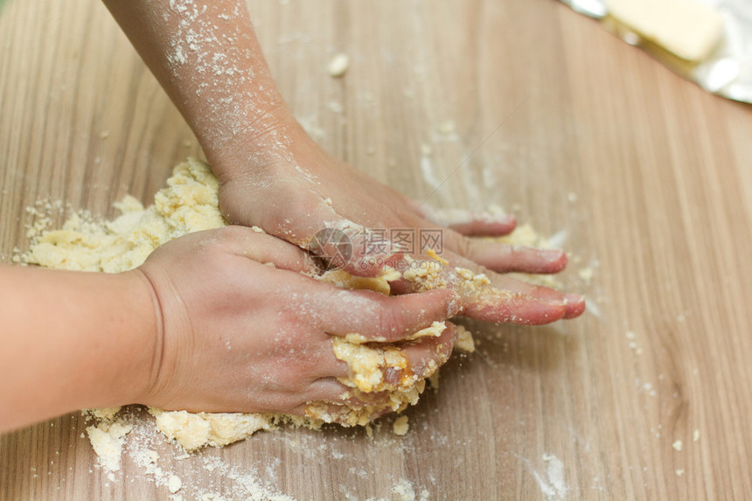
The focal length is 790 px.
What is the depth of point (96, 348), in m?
0.277
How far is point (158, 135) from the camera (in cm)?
40.2
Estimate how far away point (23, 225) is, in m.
0.364
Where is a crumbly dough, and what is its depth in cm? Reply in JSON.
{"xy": [204, 214], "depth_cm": 33.9}
